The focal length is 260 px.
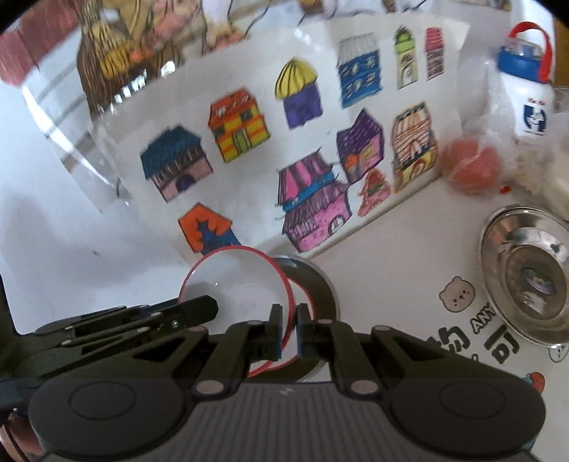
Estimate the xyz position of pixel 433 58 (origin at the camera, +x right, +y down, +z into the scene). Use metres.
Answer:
(0.158, -0.205, 0.198)

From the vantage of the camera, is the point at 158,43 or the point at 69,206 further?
the point at 69,206

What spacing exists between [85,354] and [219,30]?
0.200 m

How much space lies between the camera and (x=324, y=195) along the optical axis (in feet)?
0.821

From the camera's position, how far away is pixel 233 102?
0.532 ft

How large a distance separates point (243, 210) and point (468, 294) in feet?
0.760

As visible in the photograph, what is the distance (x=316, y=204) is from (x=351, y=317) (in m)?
0.115

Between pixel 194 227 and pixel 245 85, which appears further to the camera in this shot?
pixel 194 227

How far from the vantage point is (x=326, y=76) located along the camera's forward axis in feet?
0.570

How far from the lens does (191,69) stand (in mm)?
135

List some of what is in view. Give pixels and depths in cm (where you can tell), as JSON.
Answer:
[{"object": "blue lid", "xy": [517, 63]}, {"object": "white tablecloth", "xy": [409, 270], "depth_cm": 25.3}, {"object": "steel plate", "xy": [526, 270]}, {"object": "steel bowl", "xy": [317, 281], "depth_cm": 22.0}]

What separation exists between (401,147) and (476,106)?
6.40 inches

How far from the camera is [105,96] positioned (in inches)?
4.64

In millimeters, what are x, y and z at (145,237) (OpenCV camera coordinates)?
(-118, -9, 198)

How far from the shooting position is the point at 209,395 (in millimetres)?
51

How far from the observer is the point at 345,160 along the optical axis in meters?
0.232

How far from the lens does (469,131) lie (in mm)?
264

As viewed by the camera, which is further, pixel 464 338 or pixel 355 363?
pixel 464 338
